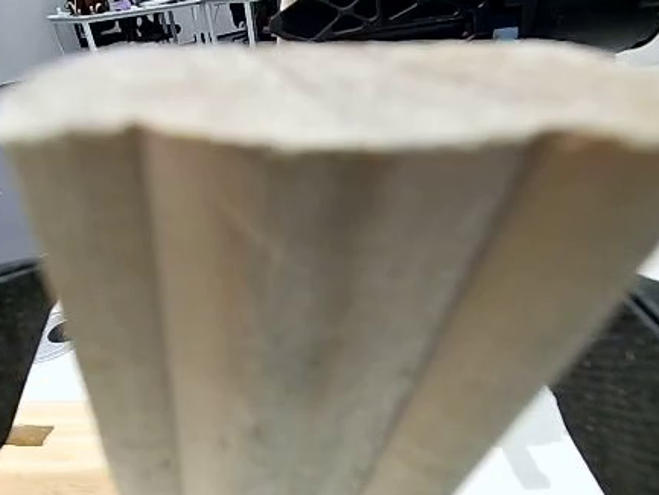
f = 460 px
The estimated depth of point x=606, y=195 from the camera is 1.9 in.
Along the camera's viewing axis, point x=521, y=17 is 6.8 in out.
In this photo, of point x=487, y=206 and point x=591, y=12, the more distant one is point x=591, y=12.
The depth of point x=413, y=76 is 1.9 in.
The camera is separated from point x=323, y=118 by 1.7 in.
